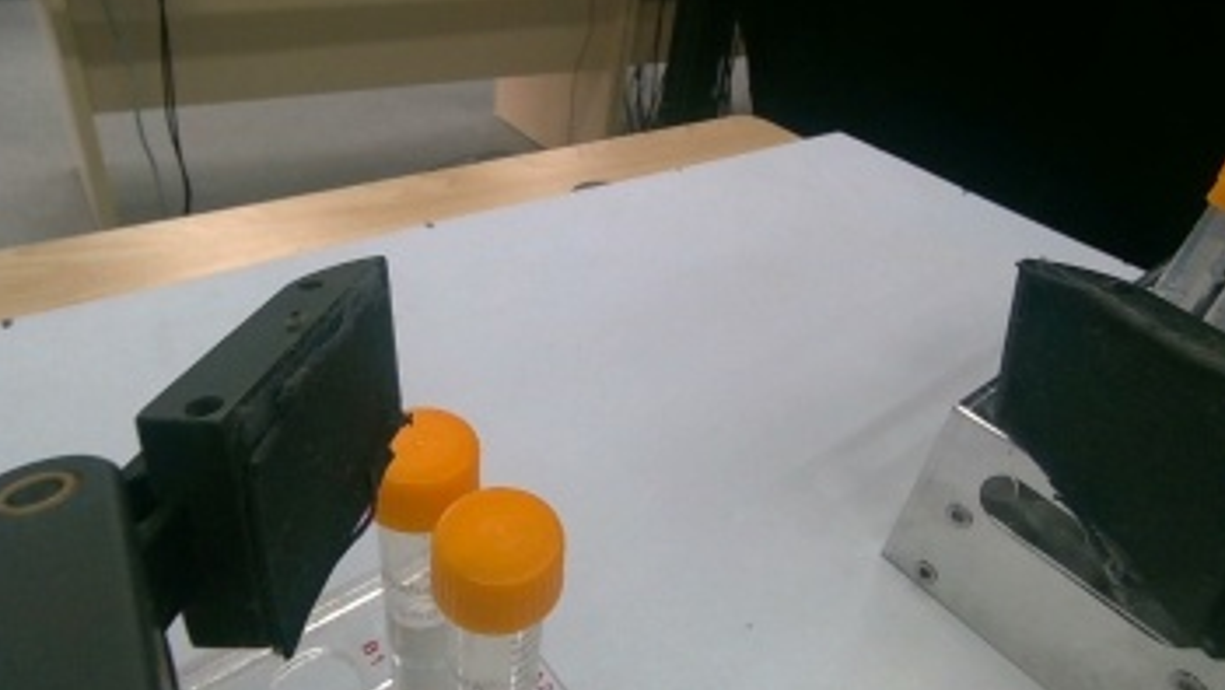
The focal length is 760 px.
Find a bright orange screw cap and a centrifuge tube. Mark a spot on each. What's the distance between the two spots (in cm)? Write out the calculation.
Bright orange screw cap: at (498, 534), depth ≈ 11.7 cm
Centrifuge tube: at (432, 478), depth ≈ 12.6 cm
Difference across the image ≈ 1.4 cm
Depth difference = 12.6 - 11.7 = 0.9 cm
Total distance = √(difference across the image² + depth difference²) = √(1.4² + 0.9²) = 1.7 cm
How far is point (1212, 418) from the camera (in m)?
0.069
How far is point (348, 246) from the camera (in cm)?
40.8
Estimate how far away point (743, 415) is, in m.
0.333
